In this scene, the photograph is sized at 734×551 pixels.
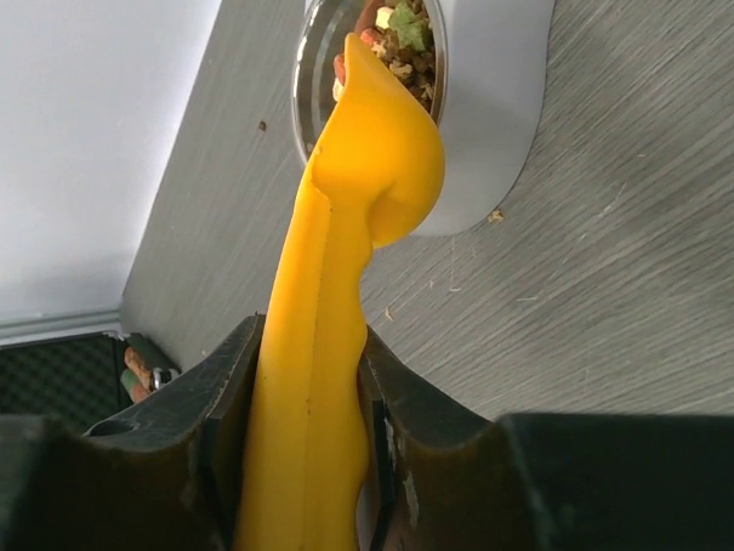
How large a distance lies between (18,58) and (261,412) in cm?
57.5

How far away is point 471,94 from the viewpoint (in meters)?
0.237

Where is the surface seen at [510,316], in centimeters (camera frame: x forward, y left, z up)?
(28.6, -7.4, -2.1)

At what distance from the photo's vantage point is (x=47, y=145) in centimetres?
60.7

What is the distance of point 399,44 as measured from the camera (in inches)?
10.38

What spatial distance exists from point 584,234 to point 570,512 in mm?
235

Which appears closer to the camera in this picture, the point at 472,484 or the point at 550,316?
the point at 472,484

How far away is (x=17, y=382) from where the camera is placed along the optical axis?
0.785 meters

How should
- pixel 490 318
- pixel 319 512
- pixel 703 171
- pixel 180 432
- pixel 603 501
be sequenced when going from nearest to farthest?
pixel 603 501 → pixel 180 432 → pixel 319 512 → pixel 703 171 → pixel 490 318

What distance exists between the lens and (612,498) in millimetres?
33

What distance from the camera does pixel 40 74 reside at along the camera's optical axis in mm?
520

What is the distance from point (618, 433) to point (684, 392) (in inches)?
8.74

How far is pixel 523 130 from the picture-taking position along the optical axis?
10.13 inches

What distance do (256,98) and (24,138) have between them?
32.5 centimetres

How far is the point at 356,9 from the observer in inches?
11.55

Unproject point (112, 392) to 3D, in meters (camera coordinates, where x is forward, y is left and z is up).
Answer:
(0.887, 0.452, -0.208)

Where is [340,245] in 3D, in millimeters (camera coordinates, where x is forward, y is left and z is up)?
(132, 7, 7)

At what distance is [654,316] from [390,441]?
19.3cm

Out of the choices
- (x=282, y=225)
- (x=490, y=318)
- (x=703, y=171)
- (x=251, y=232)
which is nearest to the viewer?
(x=703, y=171)

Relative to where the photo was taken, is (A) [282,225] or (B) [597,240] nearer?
(B) [597,240]

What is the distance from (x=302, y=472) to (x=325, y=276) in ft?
0.154

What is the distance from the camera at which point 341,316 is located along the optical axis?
0.384 ft

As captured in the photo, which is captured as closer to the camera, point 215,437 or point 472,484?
point 472,484
